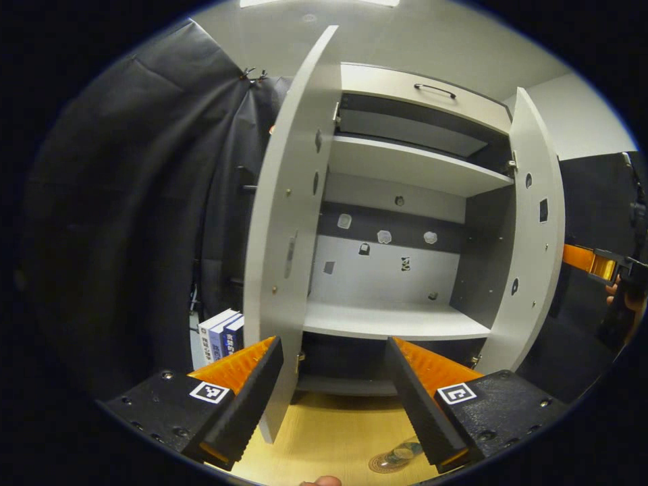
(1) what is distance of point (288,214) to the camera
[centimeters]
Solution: 19.2 centimetres
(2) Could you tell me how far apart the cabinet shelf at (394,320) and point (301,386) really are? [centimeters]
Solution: 28.7 centimetres
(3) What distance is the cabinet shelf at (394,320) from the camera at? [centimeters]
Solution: 45.6 centimetres
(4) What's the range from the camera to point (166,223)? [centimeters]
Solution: 49.2 centimetres
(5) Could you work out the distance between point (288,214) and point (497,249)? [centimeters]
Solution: 51.9 centimetres
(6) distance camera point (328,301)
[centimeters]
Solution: 58.5 centimetres
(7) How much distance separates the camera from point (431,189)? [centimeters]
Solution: 62.1 centimetres
